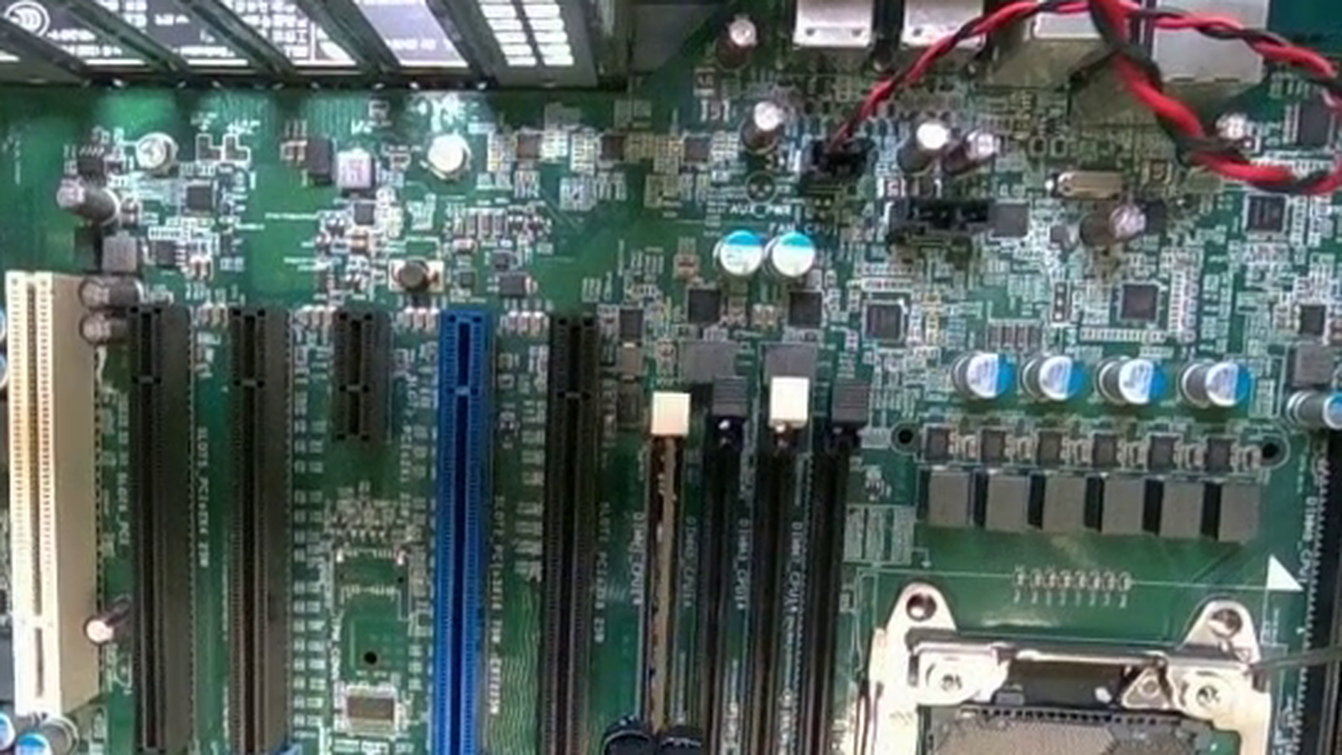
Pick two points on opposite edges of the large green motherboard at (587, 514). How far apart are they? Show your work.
Physical span ≈ 23.7 cm
Endpoints: (96, 529), (1324, 492)
Span in the image = √((1324 − 96)² + (529 − 492)²) = 1229 px
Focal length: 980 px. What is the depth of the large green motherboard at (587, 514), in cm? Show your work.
Distance = focal length × physical span ÷ span in the image = 980 × 23.7 ÷ 1229 = 18.9 cm
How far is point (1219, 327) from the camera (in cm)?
17.7
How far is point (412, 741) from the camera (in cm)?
19.8
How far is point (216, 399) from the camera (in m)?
0.194
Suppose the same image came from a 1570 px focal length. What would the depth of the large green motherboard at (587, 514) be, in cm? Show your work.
Distance = focal length × physical span ÷ span in the image = 1570 × 23.7 ÷ 1229 = 30.3 cm
